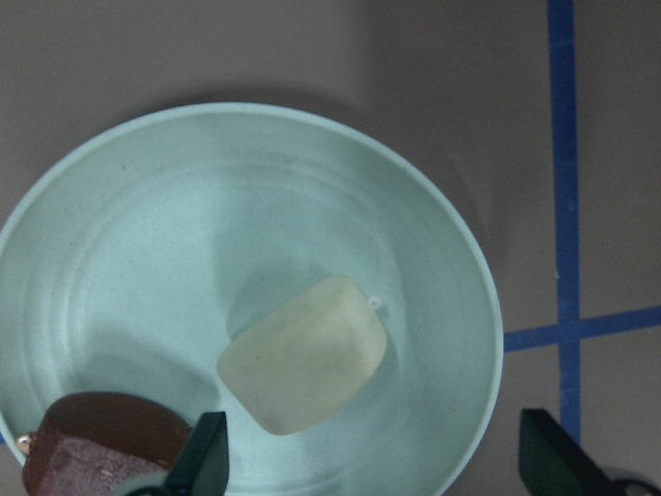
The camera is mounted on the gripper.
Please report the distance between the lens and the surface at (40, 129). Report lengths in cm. Maybe 18.0 centimetres.
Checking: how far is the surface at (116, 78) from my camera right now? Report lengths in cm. I'd estimate 17.6 centimetres.
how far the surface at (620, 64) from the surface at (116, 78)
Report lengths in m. Straight line: 0.191 metres.
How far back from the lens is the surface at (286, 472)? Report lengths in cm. Looks like 22.4 centimetres.
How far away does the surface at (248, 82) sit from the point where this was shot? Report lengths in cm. Looks like 17.8 centimetres.
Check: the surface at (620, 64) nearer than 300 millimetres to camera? Yes
